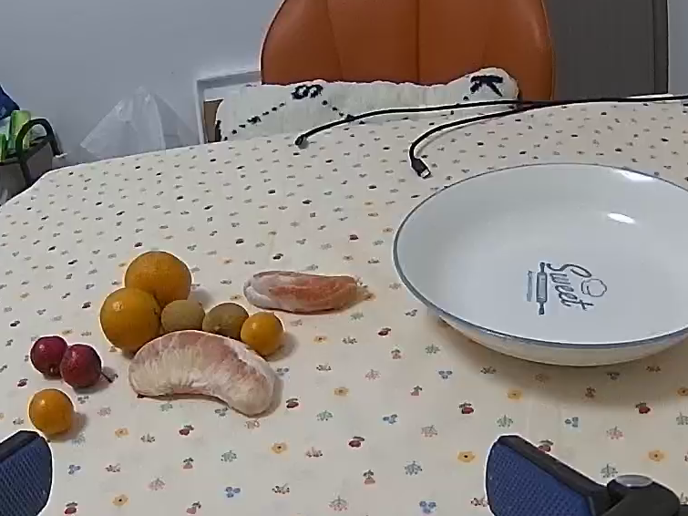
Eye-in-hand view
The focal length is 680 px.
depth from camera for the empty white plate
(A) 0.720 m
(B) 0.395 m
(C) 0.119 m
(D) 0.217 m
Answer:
(B)
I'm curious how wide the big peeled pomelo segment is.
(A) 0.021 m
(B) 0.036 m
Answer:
(B)
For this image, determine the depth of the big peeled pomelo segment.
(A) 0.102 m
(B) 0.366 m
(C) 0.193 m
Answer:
(B)
